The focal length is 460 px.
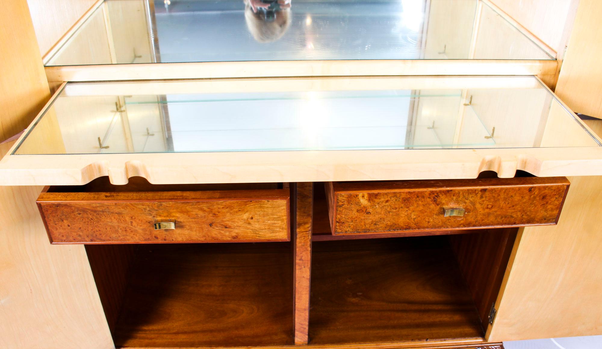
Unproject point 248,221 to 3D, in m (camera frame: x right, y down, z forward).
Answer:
(-0.08, 0.07, 0.67)

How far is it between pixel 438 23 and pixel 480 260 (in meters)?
0.51

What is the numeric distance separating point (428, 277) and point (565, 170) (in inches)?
22.3

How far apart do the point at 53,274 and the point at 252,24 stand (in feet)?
1.93

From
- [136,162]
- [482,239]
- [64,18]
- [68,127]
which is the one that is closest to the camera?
[136,162]

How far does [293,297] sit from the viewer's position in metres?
0.99

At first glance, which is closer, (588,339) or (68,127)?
(68,127)

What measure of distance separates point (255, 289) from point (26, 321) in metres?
0.46

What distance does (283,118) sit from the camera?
0.73 meters

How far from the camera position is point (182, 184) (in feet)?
2.62

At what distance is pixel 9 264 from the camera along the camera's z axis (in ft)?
2.44

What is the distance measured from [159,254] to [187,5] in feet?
2.01

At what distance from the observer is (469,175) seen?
0.61 metres

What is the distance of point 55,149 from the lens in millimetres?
628

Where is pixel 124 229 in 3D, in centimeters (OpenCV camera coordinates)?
(-26, 8, 66)

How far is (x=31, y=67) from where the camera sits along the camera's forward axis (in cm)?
71

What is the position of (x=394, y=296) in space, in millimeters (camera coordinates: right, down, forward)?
(215, 281, 1054)

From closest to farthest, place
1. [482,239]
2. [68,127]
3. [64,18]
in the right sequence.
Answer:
[68,127] → [64,18] → [482,239]

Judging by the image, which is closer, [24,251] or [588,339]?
[24,251]

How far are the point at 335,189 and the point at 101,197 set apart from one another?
33cm

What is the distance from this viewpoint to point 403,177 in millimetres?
606

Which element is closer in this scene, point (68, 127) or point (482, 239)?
point (68, 127)

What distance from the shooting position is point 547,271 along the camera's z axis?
2.92ft
